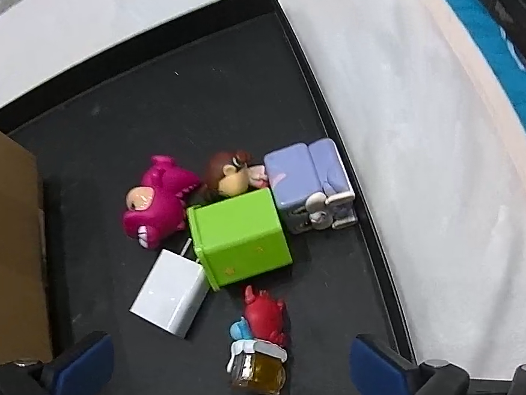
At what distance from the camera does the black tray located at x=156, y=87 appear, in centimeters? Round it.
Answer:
38 cm
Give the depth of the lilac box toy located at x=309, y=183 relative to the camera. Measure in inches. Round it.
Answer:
10 in
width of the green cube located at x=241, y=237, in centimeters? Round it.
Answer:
5 cm
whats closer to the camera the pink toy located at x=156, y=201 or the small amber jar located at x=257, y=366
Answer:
the small amber jar
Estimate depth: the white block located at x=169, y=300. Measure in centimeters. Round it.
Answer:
28 cm
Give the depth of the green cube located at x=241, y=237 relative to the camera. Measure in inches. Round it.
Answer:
10 in
